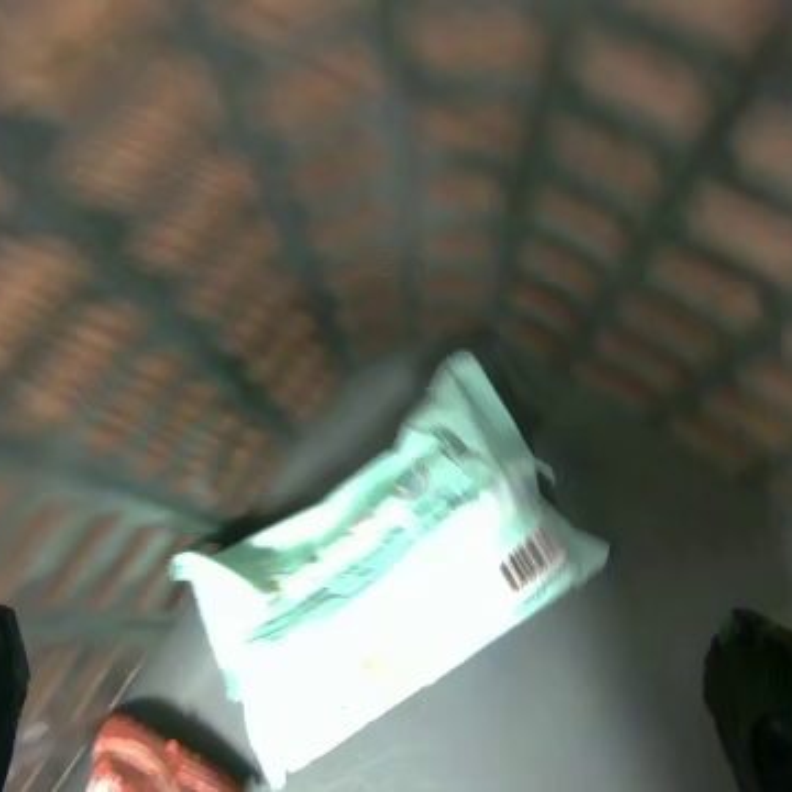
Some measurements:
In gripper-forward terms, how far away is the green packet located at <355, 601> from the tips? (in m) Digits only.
0.115
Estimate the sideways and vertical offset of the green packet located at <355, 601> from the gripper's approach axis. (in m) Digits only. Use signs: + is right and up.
-0.003, -0.096
